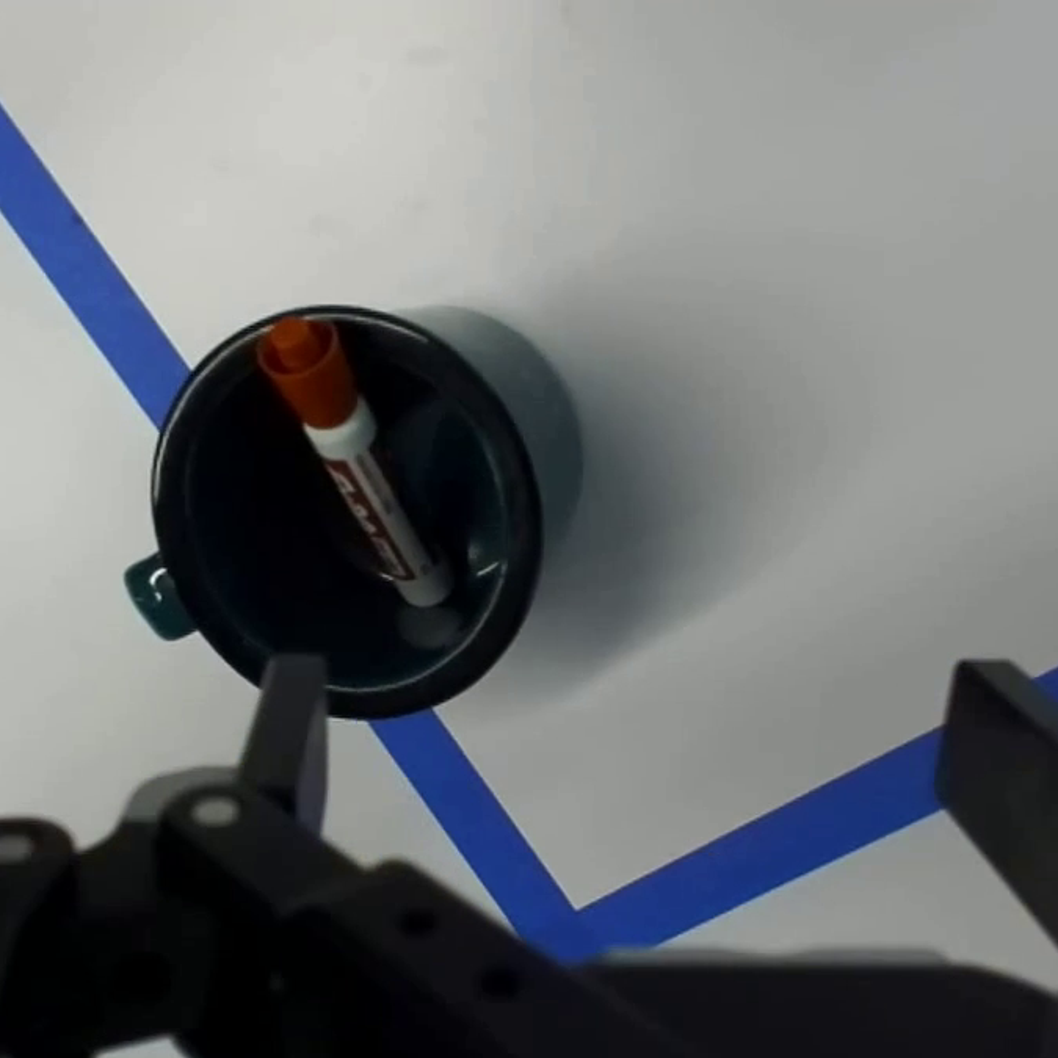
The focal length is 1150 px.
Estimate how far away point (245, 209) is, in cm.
36.9
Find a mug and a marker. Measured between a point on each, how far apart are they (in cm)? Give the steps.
Mug: pixel (264, 577), depth ≈ 31.9 cm
Marker: pixel (300, 355), depth ≈ 26.1 cm
Offset across the image ≈ 5.3 cm
Depth offset = 31.9 − 26.1 = 5.8 cm
Total distance = √(offset across the image² + depth offset²) = √(5.3² + 5.8²) = 7.9 cm
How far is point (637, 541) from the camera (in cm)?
36.0
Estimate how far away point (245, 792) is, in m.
0.118
